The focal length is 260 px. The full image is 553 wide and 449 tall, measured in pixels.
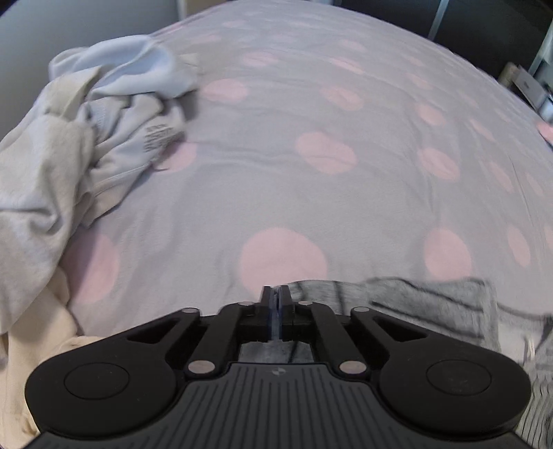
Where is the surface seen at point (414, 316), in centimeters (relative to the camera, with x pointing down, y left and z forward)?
(6.5, -10.9, 18.0)

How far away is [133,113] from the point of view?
0.21 metres

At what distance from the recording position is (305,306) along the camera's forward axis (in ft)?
0.35

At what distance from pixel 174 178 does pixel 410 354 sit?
0.840ft

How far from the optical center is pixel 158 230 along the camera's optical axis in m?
0.22

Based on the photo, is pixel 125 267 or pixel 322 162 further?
pixel 322 162

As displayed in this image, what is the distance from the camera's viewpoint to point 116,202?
222 mm

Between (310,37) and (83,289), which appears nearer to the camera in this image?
(83,289)

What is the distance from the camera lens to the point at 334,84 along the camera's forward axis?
36.9cm

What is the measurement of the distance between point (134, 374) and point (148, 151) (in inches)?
8.95

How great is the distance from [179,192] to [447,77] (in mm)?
752

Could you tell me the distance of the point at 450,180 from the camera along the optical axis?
0.30 meters

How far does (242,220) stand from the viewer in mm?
235

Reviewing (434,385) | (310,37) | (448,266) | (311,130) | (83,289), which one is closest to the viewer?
(434,385)

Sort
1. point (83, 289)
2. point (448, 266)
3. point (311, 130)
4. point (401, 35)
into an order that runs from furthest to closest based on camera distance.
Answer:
point (401, 35)
point (311, 130)
point (448, 266)
point (83, 289)

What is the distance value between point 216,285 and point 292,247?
2.90 inches

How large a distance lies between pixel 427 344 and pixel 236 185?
0.730 feet

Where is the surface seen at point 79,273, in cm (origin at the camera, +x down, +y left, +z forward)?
(3.7, 18.8, 19.0)

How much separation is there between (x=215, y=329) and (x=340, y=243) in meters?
0.17

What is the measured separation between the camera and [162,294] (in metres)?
0.20

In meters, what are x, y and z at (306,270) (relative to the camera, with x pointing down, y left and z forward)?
(0.031, -0.024, 0.219)

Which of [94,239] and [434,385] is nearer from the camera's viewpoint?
[434,385]

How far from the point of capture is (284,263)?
221 millimetres
